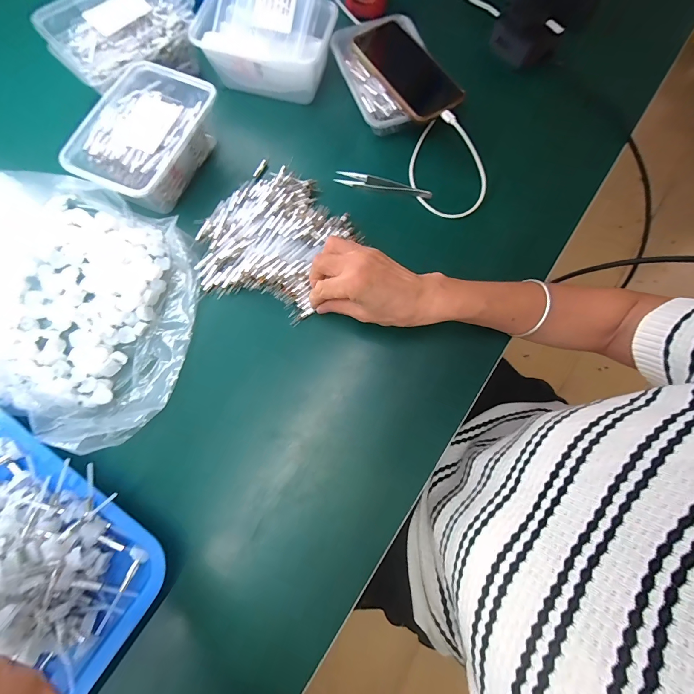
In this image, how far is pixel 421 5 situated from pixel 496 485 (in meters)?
0.695

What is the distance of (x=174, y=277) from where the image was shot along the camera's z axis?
396 millimetres

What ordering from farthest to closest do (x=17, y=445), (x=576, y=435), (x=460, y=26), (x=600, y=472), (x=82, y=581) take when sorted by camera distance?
(x=460, y=26) > (x=17, y=445) > (x=82, y=581) > (x=576, y=435) > (x=600, y=472)

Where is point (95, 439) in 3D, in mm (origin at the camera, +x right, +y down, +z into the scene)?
(-224, 82, 295)

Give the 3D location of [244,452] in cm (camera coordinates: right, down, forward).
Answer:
(-10.7, 11.0, 34.5)

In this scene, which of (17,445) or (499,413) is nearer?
(17,445)

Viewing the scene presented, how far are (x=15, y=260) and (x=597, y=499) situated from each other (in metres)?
0.633

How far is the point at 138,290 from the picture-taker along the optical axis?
38.4cm

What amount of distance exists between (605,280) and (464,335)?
1.467m

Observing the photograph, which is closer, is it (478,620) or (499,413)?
(478,620)

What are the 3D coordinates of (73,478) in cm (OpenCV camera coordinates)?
(-26.0, 12.4, 31.4)

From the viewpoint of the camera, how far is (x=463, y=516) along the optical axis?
12.14 inches

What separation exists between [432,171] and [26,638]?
0.651m

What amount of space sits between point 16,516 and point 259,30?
2.074 feet

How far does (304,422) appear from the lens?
36.0 cm

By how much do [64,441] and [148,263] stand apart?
21.3cm

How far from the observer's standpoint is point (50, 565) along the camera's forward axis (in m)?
0.282

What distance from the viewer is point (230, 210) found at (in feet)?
1.336

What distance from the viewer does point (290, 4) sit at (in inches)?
16.97

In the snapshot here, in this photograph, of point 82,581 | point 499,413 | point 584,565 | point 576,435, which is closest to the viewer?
point 584,565

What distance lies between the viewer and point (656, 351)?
280 mm

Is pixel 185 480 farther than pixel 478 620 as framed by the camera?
Yes

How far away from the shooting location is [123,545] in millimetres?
319
